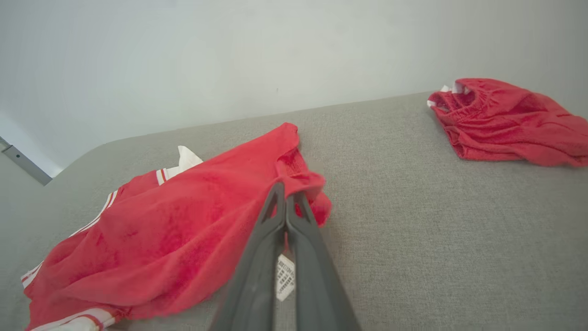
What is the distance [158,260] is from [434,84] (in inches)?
26.36

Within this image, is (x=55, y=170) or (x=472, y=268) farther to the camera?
(x=55, y=170)

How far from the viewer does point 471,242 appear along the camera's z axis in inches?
7.98

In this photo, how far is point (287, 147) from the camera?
340 mm

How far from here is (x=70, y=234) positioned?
0.329 meters

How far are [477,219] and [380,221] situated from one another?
3.64 inches

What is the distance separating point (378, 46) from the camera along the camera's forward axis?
51.1 centimetres

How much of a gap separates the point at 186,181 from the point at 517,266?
0.355 meters

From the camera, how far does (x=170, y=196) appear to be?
26.4cm

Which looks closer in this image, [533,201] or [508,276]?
[508,276]

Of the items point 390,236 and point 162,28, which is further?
point 162,28

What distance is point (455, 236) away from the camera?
0.209 metres

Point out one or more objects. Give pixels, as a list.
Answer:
- red garment (183,239)
- white care label (284,277)

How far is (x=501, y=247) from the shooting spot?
0.638ft

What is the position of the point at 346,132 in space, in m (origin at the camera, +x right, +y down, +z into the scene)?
(0.083, -0.083, 0.362)

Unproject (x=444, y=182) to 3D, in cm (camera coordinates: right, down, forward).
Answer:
(17.0, -0.1, 25.2)

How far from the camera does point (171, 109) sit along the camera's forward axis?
691mm

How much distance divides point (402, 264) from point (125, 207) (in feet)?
1.030
